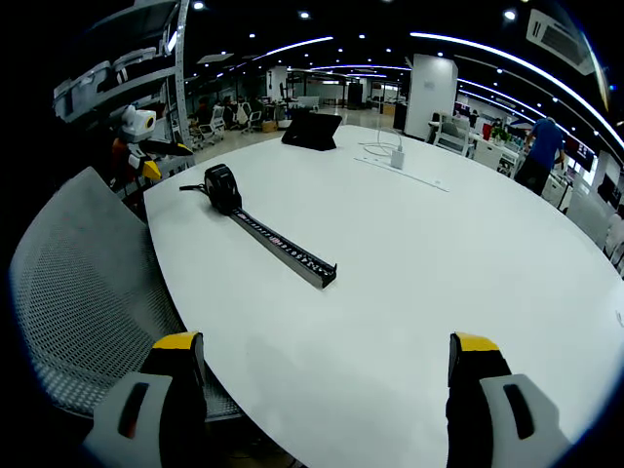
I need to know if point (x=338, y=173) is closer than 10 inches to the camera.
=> No
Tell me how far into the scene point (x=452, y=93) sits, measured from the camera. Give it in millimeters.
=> About 3432 millimeters.
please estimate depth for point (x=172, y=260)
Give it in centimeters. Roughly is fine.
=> That's 27 centimeters.
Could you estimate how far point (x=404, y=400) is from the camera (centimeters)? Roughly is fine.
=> I'd estimate 14 centimeters.
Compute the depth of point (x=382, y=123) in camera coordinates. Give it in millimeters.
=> Estimated at 5023 millimeters.
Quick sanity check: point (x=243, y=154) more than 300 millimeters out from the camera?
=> Yes
